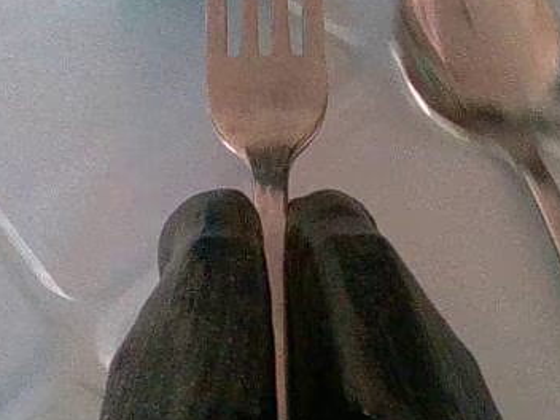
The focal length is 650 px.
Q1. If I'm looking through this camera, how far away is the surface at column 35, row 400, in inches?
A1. 4.4 inches

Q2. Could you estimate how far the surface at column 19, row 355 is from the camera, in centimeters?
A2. 11.6 centimeters

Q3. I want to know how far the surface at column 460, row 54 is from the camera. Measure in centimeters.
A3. 14.7 centimeters

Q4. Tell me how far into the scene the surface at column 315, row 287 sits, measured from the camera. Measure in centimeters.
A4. 7.3 centimeters

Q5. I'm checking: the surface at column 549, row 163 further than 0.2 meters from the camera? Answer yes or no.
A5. no

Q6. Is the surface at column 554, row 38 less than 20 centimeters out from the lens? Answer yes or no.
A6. yes

